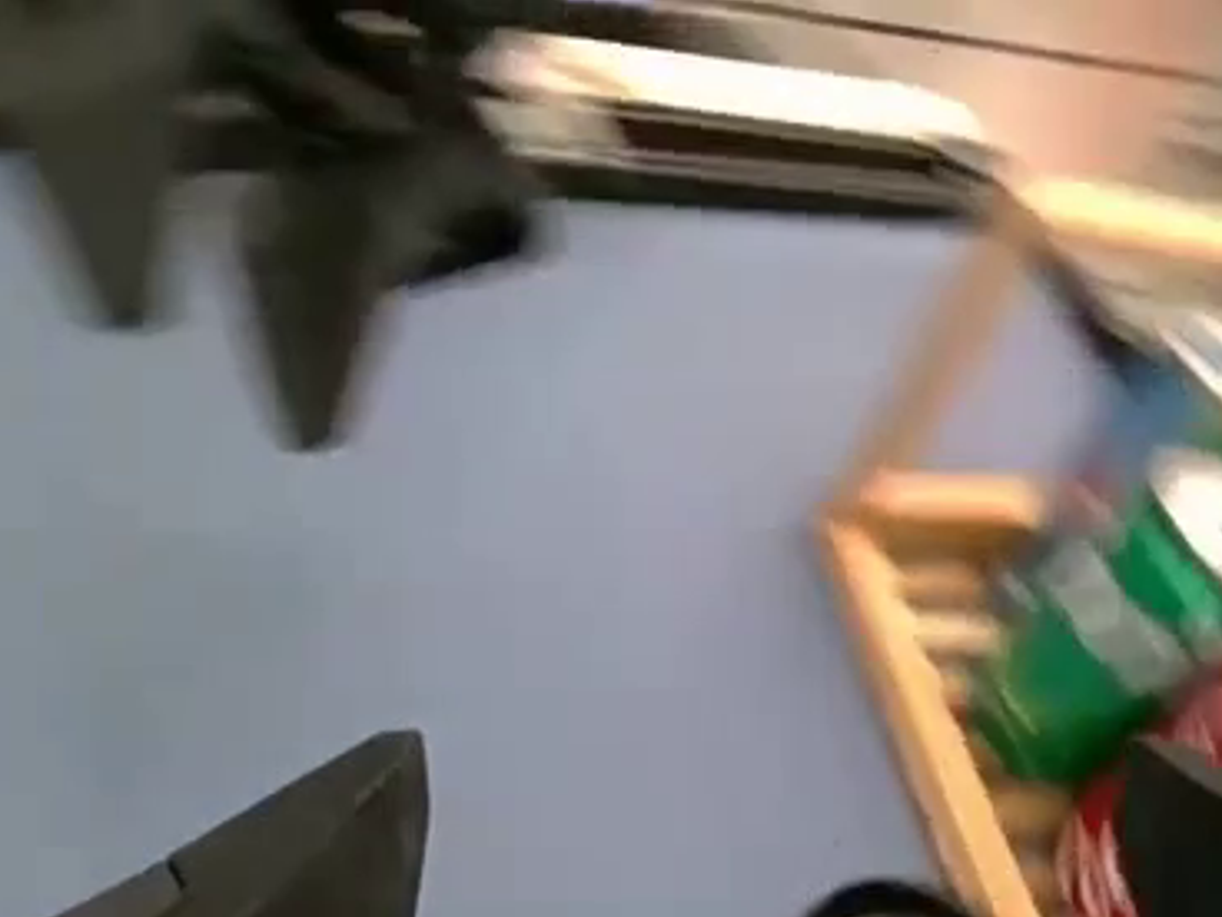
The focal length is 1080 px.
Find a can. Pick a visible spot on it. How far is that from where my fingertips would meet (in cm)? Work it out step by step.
Where the fingertips would meet: at (792, 787), depth ≈ 10.9 cm
Can: at (1143, 599), depth ≈ 33.2 cm
Forward = object depth - fingertip depth = 33.2 - 10.9 = 22.3 cm
Right of the fingertips ≈ 13.0 cm
Down from the fingertips ≈ -2.0 cm
Total distance = √(forward² + right² + down²) = √(22.3² + 13.0² + (-2.0)²) = 25.9 cm
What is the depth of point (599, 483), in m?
0.450
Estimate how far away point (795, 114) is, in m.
0.673
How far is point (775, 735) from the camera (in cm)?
39.4
